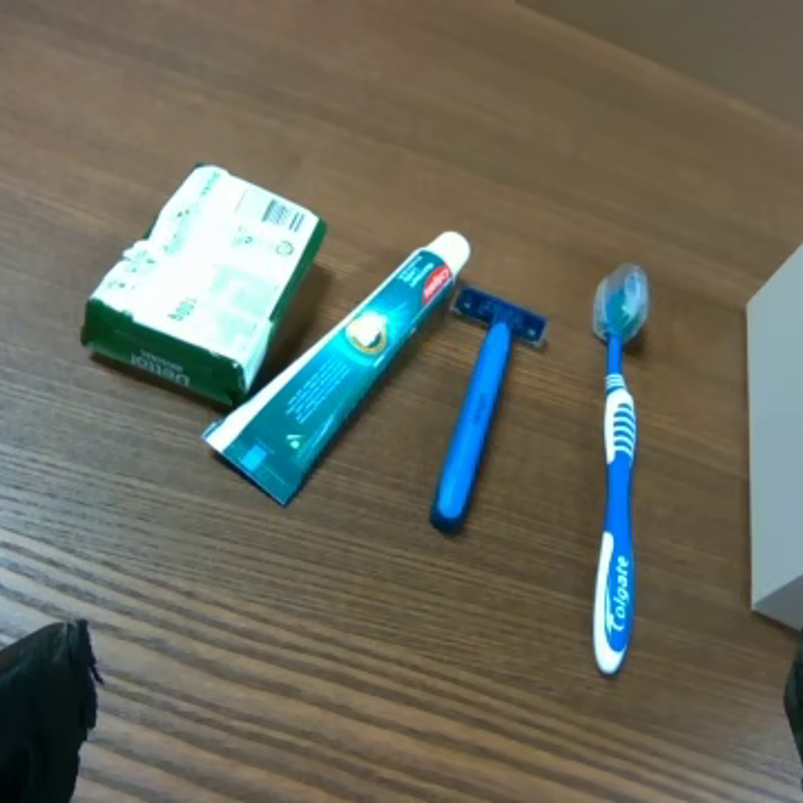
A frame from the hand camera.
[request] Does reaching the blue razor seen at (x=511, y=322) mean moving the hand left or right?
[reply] right
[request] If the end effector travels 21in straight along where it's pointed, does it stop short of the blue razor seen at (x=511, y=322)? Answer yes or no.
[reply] no
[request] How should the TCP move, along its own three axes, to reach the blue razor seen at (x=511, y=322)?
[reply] right: 1.1in; down: 1.3in; forward: 8.8in
